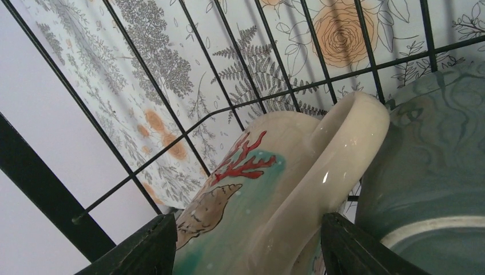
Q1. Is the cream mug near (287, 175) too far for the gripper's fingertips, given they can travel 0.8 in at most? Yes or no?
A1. Yes.

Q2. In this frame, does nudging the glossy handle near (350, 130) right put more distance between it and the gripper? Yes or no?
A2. Yes.

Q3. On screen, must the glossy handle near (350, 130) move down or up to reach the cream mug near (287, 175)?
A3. down

